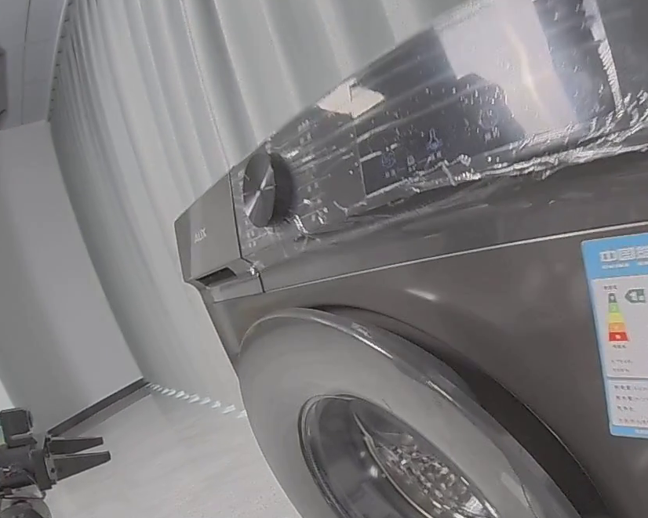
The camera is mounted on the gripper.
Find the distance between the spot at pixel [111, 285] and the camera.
It's roughly 3.218 m from the lens.
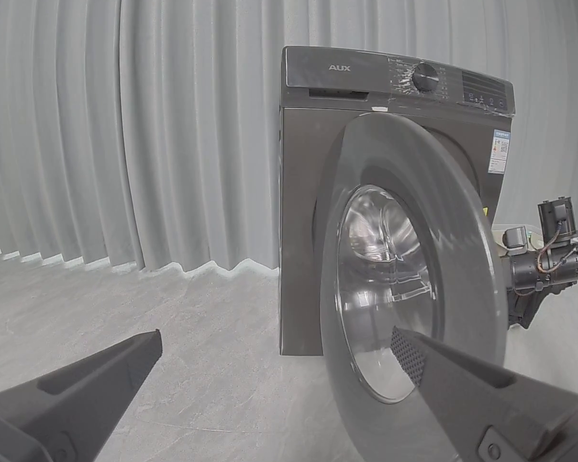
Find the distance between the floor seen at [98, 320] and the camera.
It's roughly 0.790 m from the lens.
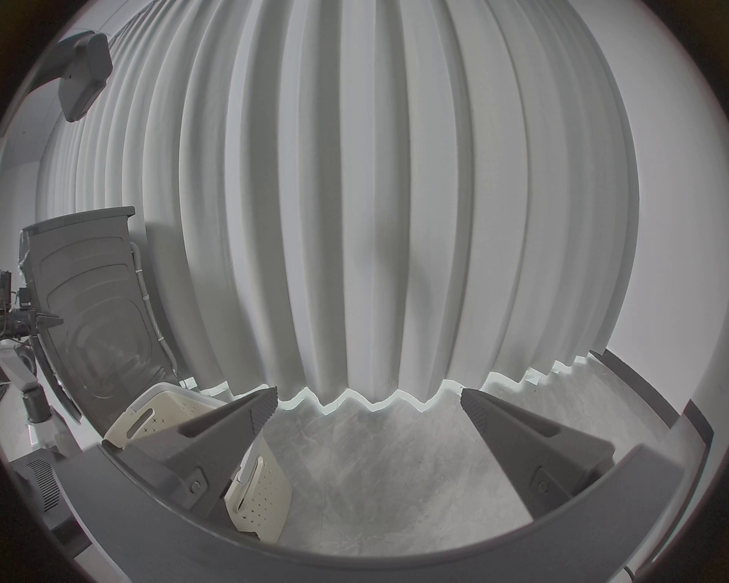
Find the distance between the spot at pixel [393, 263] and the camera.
It's roughly 0.562 m from the lens.
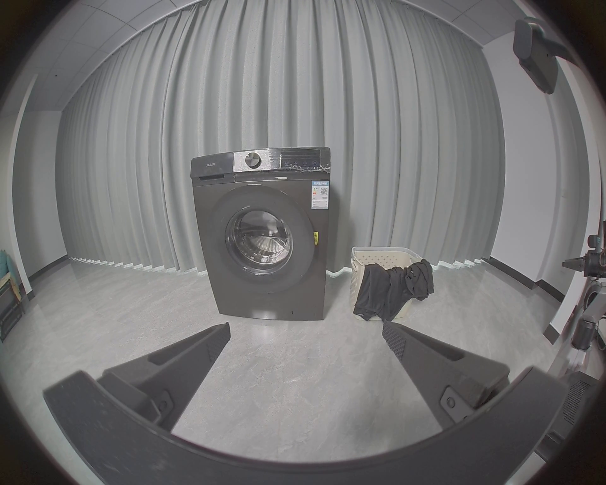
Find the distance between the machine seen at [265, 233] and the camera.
It's roughly 0.748 m from the lens.
